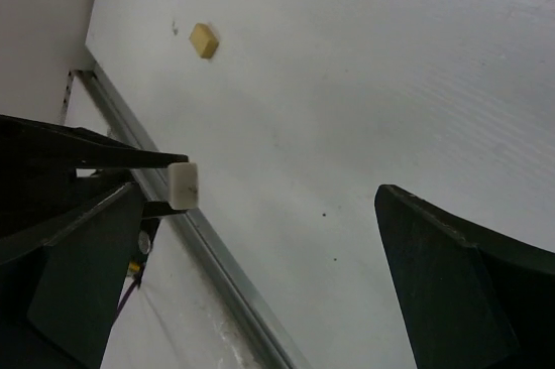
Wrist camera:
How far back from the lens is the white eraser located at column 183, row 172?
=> It's about 17.9 centimetres away.
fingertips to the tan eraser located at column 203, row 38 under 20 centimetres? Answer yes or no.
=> No
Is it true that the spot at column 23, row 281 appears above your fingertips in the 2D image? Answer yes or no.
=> No.
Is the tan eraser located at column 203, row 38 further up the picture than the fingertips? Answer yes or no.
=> Yes.
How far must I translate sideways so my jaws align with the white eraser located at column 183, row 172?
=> Roughly 3.3 centimetres to the left.
